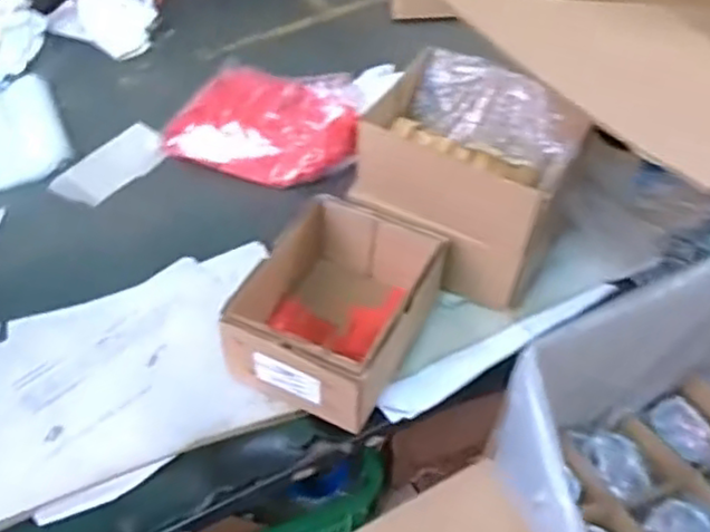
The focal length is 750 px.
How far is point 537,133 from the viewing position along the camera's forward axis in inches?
29.57

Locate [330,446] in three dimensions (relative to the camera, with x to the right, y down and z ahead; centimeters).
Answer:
(-2.6, 17.6, 71.3)

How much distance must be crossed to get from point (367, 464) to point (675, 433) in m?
0.386

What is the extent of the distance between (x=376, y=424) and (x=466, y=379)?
100 millimetres

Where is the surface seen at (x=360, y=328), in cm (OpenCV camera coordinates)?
(0.2, 6.4, 75.1)

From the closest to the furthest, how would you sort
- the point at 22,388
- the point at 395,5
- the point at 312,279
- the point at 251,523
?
the point at 22,388 < the point at 312,279 < the point at 251,523 < the point at 395,5

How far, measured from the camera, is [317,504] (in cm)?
100.4

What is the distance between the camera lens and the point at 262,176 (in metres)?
0.921

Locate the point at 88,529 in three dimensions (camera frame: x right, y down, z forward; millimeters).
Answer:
(-242, 238, 643)

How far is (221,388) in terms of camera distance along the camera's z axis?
2.488ft

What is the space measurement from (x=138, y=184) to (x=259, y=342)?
370 mm

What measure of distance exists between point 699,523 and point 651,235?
313mm

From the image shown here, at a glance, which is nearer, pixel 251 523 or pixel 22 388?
pixel 22 388

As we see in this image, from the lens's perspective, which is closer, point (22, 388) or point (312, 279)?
point (22, 388)

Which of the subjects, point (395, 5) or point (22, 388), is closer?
point (22, 388)

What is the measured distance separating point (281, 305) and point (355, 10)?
1.952 ft

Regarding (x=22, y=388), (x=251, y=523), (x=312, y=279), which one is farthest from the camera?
(x=251, y=523)

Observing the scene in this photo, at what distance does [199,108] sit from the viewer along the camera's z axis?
94.3 cm

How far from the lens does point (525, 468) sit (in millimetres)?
616

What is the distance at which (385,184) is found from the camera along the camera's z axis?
75.4cm

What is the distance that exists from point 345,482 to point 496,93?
555 mm

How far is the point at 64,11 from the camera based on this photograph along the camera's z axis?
113.7 centimetres

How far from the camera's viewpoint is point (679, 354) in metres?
0.775
